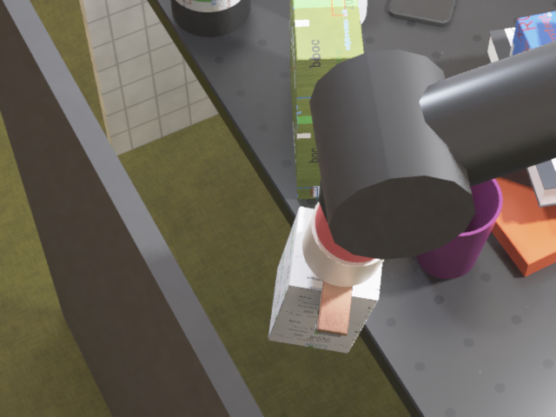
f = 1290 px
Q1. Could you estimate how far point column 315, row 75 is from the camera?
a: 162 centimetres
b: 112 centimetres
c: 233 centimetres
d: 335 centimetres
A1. b

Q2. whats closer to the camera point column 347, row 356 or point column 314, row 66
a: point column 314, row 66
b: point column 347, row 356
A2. a

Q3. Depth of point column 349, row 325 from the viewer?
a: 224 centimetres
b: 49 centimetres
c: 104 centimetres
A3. c

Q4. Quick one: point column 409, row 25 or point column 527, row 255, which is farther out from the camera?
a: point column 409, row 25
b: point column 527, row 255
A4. a

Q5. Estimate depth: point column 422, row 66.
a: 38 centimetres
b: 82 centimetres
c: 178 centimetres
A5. b

